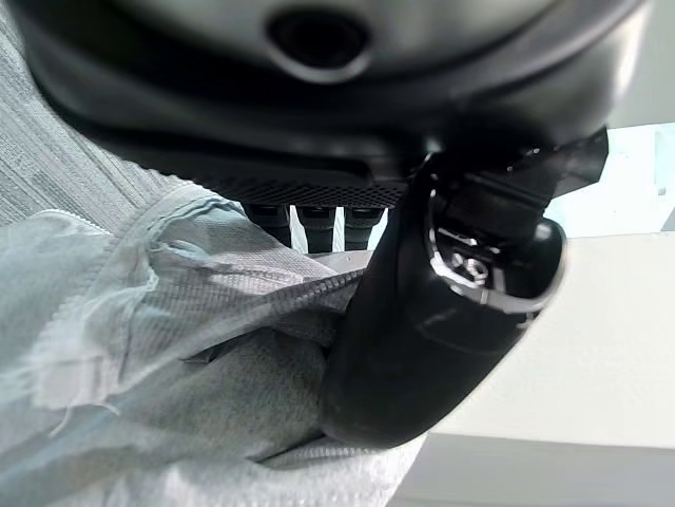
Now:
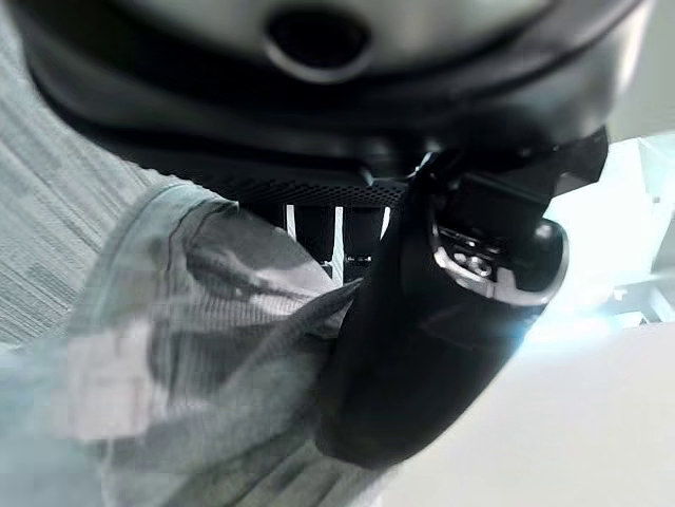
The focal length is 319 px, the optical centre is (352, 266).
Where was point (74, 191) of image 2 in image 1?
hidden
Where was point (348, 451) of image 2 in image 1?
on the gripper
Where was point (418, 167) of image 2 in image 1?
on the gripper
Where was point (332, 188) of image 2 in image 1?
on the gripper
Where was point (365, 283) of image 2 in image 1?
on the gripper
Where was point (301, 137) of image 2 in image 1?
on the gripper
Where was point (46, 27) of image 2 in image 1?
on the gripper
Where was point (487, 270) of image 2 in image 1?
on the gripper
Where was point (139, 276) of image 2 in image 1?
hidden
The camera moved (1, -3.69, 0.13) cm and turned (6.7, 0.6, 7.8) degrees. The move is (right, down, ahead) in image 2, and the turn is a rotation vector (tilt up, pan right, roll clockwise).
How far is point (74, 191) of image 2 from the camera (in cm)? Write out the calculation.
Match in image 1: hidden, so can't triangulate
Estimated depth ≈ 72.0 cm
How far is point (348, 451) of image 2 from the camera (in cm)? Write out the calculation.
Match in image 1: it moves with the camera, so can't triangulate
Estimated depth ≈ 8.3 cm
